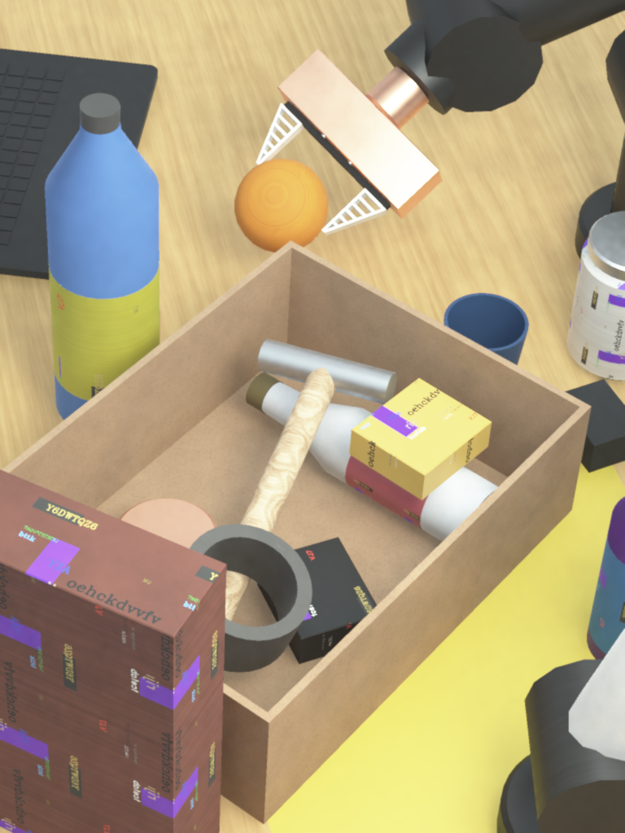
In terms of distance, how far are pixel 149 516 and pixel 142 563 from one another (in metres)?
0.38

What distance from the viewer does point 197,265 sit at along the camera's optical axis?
203.1 cm

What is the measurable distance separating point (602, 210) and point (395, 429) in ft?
1.33

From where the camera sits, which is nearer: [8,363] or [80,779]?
[80,779]

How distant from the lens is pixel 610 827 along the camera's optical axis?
1520 millimetres

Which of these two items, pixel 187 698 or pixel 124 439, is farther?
pixel 124 439

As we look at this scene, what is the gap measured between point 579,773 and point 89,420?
0.49 meters

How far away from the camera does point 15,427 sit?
6.162 feet

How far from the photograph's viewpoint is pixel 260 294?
1865mm

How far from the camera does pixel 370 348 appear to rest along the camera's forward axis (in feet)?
6.17

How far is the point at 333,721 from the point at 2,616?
308mm

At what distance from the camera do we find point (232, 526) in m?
1.67

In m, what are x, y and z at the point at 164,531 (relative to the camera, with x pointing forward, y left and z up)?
(1.753, 0.115, -0.090)

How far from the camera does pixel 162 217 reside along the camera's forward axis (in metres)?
2.08

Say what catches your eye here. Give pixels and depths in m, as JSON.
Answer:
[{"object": "box", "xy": [602, 425], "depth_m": 1.862}, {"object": "bottle", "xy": [101, 256], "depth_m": 1.734}]

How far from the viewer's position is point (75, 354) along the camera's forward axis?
1.82 m

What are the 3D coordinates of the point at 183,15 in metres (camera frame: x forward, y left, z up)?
(2.301, 0.132, 0.410)
